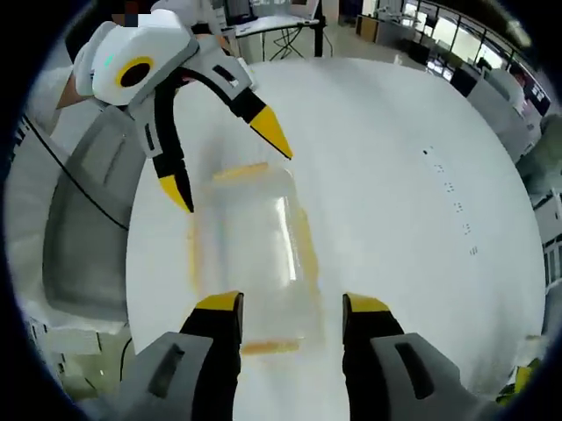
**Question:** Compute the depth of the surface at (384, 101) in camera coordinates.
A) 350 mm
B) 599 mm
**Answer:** A) 350 mm

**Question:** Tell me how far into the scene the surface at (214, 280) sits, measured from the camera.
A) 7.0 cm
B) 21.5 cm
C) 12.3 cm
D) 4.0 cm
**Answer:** B) 21.5 cm

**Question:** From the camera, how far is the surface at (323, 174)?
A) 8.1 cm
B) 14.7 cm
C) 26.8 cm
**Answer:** C) 26.8 cm

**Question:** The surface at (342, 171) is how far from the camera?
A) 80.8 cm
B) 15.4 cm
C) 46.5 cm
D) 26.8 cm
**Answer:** D) 26.8 cm

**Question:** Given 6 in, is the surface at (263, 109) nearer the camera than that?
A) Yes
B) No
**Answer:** A) Yes

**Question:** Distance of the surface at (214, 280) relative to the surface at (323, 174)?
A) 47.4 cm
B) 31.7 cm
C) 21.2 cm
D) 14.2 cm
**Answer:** C) 21.2 cm

